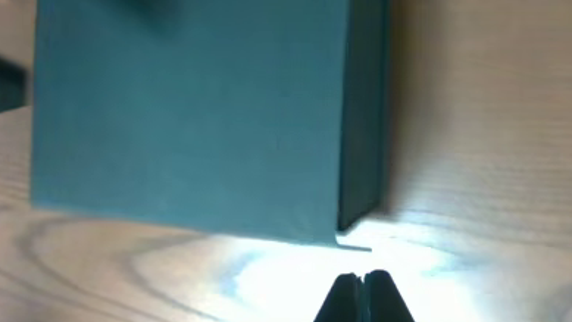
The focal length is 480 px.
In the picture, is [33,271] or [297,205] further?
[33,271]

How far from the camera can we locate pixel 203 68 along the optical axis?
27.1 centimetres

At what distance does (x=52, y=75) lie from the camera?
31.9cm

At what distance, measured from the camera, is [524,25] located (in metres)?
0.270

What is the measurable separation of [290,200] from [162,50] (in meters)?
0.113

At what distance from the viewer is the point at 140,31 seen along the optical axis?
0.938 ft

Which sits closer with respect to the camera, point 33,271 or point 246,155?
point 246,155

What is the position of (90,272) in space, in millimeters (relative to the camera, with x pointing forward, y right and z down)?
(445, -166, 96)

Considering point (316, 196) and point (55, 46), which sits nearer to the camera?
point (316, 196)

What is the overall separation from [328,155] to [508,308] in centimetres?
16.5

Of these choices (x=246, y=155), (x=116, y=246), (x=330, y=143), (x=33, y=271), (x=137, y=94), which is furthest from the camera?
(x=33, y=271)

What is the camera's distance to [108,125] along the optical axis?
1.002ft

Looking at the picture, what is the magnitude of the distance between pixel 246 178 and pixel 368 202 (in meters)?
0.078

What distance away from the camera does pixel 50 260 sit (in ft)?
1.519

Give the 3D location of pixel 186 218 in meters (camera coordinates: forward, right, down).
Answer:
(0.287, -0.056, 0.032)

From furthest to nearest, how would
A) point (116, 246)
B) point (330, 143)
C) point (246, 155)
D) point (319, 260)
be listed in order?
point (116, 246) → point (319, 260) → point (246, 155) → point (330, 143)

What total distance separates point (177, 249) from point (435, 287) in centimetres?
20.6

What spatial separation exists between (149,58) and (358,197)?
0.475 feet

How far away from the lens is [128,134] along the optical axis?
0.983 ft

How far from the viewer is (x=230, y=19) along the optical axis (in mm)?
259

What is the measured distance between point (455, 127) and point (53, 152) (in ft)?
0.843

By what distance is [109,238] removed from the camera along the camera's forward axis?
43.1 centimetres

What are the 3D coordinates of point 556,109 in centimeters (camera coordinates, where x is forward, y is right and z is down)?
(26.8, 16.4, -3.1)
